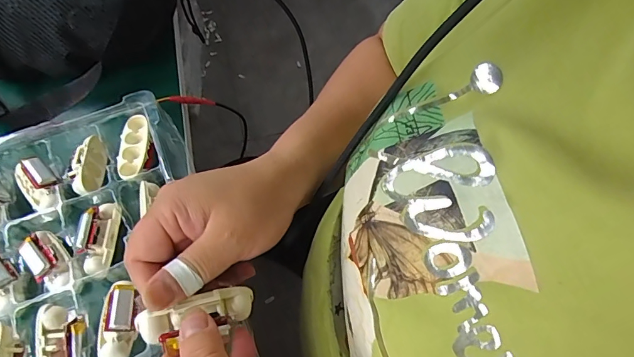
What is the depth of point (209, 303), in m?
0.23
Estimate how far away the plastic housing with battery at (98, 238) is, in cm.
32.9
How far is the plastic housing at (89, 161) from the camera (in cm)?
36.5
